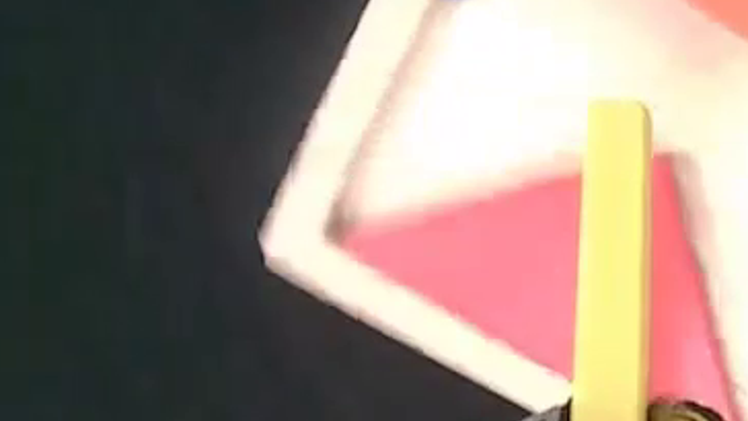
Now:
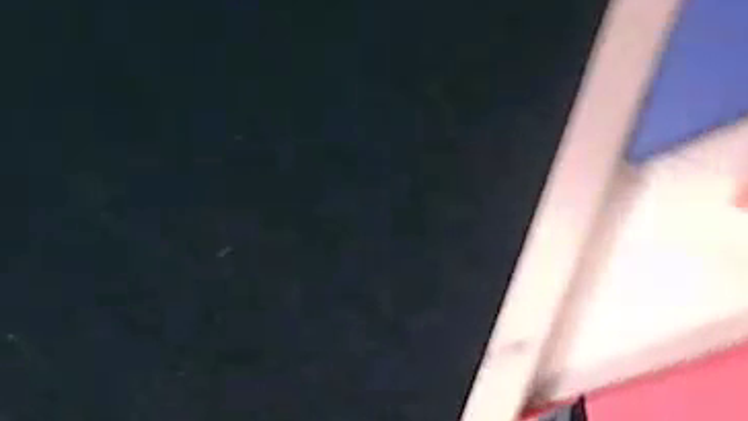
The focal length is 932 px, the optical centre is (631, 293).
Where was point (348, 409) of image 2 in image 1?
[146, 209]
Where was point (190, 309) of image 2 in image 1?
out of view
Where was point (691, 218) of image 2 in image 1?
[501, 59]
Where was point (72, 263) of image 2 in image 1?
out of view
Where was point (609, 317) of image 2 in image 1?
[417, 143]
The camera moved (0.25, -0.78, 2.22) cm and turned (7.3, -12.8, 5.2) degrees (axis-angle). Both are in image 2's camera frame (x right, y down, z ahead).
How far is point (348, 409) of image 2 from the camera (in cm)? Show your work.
In image 1: (146, 209)
Lens distortion: small
Corrected for the turn = (146, 209) rotated by (-7.3, 12.8, -5.2) degrees = (387, 362)
Parallax in y = 362 - 409 = -47 px
Pixels from centre = 362 - 293 = 69 px
Depth = (focal length * move down - pixels from centre * move ahead) / parallax = (932 * (-0.78) - 69 * 2.22) / (-47) = (-726.96 - 153.18) / (-47) = -880.14 / (-47) = 18.7 cm
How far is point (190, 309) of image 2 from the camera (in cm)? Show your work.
In image 1: out of view, so can't triangulate
Depth by eye ≈ 19.6 cm
